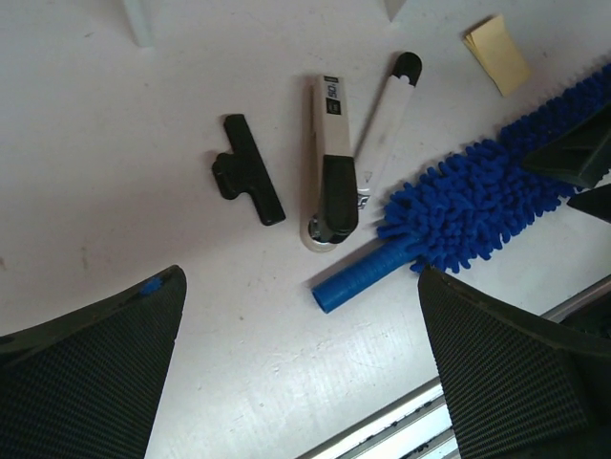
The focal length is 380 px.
The true width of the ribbed blue handle is 2.2 cm.
The 3D distance between the ribbed blue handle at (350, 281) and the yellow sticky note at (489, 42) comes to 30.1 cm.
Checking the yellow sticky note against the ribbed blue handle, the farther from the camera turns out to be the yellow sticky note.
A ruler laid along the ribbed blue handle would read about 9.0 cm.
